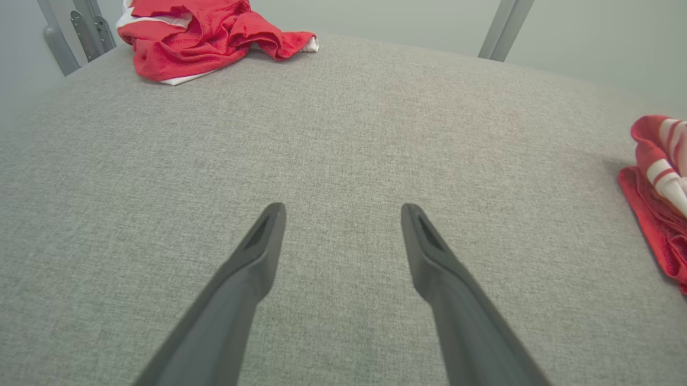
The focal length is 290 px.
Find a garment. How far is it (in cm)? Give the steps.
Location: (191, 32)
Endpoints: (122, 39), (316, 39)
Size in the image = 316 - 122 = 194 px
Real size ~ 19.6 cm
Depth = focal length * real size / size in the image = 290 * 19.6 / 194 = 29.3 cm
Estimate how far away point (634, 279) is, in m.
0.16
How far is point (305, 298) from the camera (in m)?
0.14
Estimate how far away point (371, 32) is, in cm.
65.8
